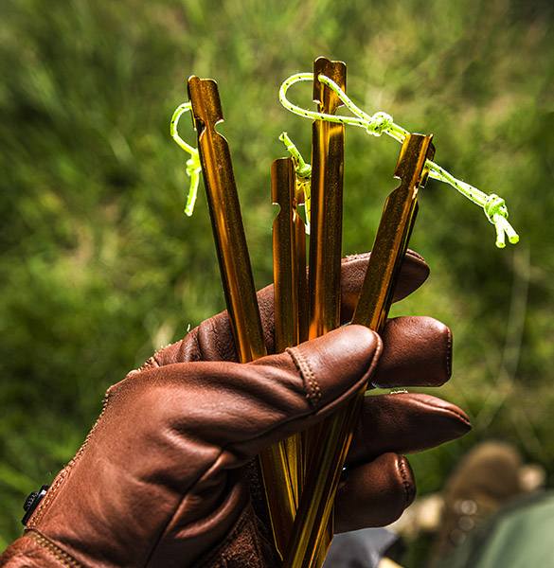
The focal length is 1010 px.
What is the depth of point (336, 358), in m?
0.348
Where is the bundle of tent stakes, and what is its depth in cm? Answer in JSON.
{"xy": [312, 289], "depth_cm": 37.3}
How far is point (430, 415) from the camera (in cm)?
38.5
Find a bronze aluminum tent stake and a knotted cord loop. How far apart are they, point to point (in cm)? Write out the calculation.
Bronze aluminum tent stake: pixel (326, 227), depth ≈ 36.4 cm
Knotted cord loop: pixel (397, 133), depth ≈ 36.7 cm
Offset across the image ≈ 4.3 cm
Depth offset = 36.7 − 36.4 = 0.3 cm
Straight-line distance = √(offset across the image² + depth offset²) = √(4.3² + 0.3²) = 4.3 cm
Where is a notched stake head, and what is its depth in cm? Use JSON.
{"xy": [205, 102], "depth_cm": 35.6}
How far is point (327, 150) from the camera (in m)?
0.360
